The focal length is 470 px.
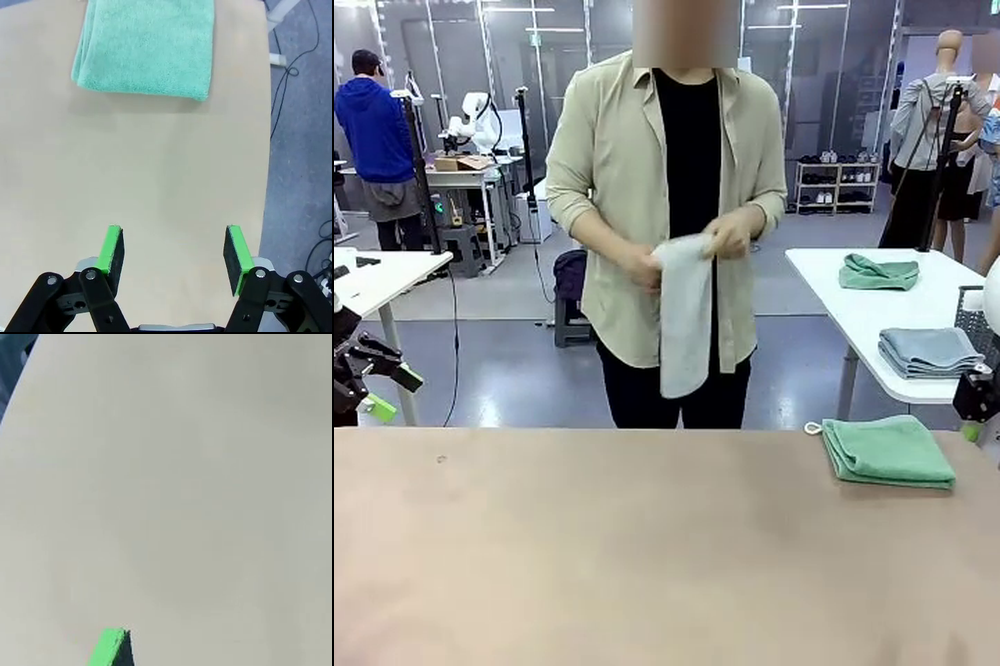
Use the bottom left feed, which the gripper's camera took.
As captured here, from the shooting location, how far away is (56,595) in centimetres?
38.1

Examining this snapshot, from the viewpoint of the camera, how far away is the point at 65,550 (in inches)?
15.72

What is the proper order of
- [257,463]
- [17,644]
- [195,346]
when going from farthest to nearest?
[195,346]
[257,463]
[17,644]

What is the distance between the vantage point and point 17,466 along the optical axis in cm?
44.9

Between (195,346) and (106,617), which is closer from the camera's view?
(106,617)

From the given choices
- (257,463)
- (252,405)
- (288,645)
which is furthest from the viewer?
(252,405)

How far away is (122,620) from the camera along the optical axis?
365mm

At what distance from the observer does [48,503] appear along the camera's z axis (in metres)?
0.423

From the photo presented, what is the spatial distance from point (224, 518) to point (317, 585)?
0.096 meters

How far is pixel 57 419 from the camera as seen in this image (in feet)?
1.537

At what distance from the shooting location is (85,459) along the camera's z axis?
1.444 ft

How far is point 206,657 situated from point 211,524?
11.2 centimetres

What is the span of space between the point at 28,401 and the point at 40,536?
0.161 m

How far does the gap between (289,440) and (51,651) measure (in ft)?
0.922

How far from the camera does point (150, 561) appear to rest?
1.261 feet

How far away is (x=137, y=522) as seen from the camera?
40.2 centimetres

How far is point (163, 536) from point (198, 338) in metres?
0.237

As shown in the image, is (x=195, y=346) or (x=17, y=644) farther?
(x=195, y=346)

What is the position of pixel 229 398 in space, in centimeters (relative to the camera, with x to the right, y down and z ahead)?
(6.1, -10.1, 45.5)

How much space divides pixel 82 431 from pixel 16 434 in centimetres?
7.4

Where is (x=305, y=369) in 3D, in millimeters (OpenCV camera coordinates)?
(142, -138, 463)

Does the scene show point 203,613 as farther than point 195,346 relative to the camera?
No

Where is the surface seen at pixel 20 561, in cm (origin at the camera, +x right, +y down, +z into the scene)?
(-13.0, 5.3, 40.0)
